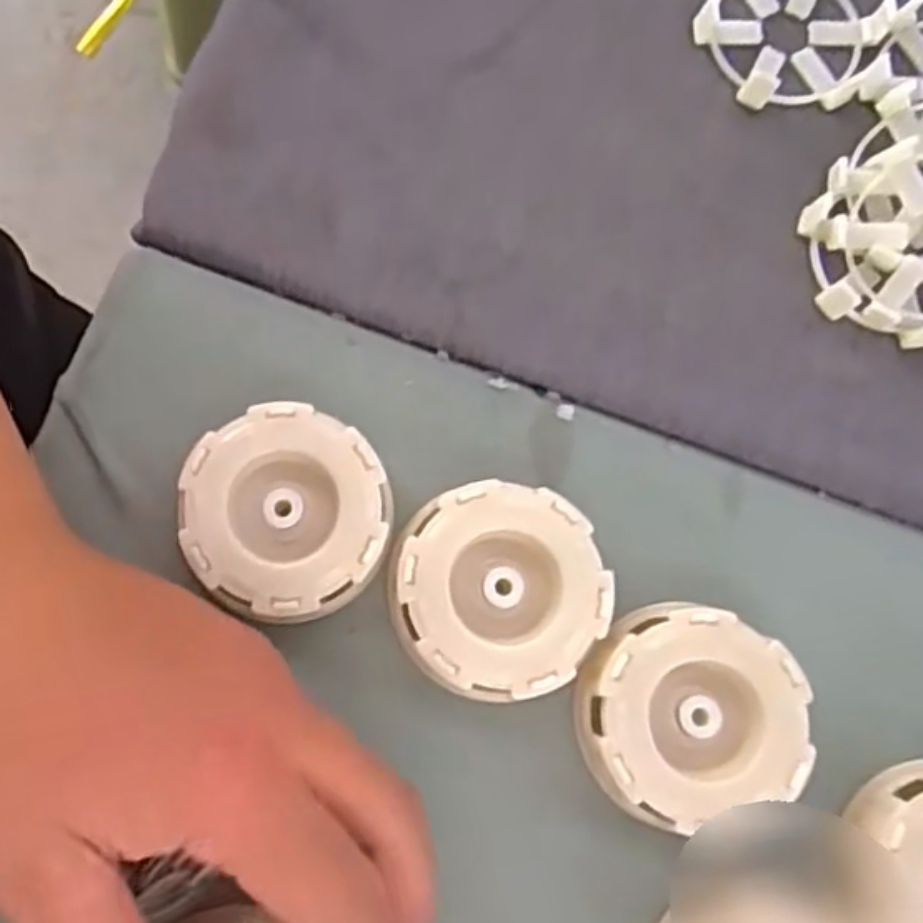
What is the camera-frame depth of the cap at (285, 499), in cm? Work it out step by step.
Opposite edges: (285, 401), (285, 625)
Actual size across the line of sight ≈ 6.6 cm
Size in pixels = 625 - 401 = 224 px
Focal length ≈ 960 px
Depth = focal length · actual size / size in pixels = 960 · 6.6 / 224 = 28.3 cm
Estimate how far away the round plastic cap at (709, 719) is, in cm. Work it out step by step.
Opposite edges: (573, 719), (809, 719)
Actual size across the line of sight ≈ 6.7 cm
Size in pixels = 809 - 573 = 236 px
Depth = focal length · actual size / size in pixels = 960 · 6.7 / 236 = 27.3 cm
